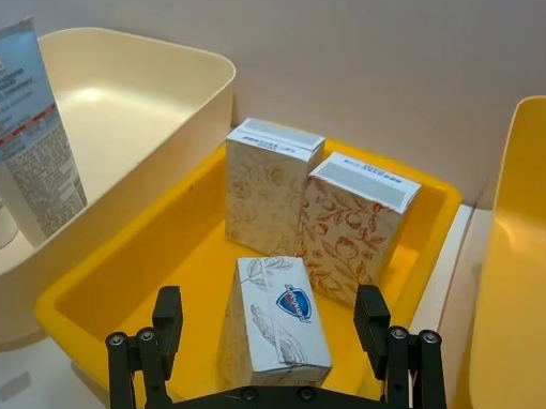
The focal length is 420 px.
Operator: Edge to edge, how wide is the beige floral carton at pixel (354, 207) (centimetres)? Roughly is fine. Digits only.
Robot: 6
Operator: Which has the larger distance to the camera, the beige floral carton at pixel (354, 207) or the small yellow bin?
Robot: small yellow bin
